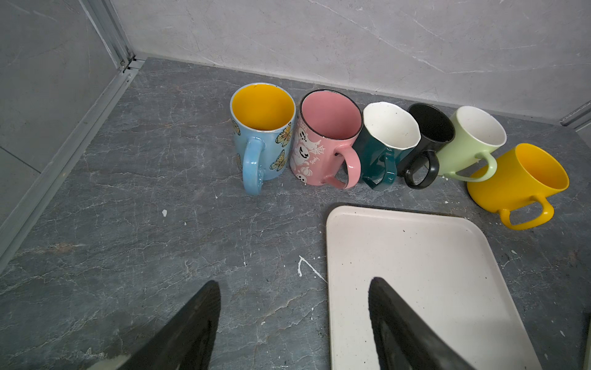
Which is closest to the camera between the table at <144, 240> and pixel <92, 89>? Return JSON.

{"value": "table at <144, 240>"}

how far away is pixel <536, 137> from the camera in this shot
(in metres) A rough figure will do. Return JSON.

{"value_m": 0.52}

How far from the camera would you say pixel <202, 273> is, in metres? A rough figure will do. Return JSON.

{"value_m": 0.26}

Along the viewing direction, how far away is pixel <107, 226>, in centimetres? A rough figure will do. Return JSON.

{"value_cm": 28}

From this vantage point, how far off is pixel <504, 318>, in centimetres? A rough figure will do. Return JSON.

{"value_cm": 29}

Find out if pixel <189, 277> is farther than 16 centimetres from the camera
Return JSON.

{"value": true}

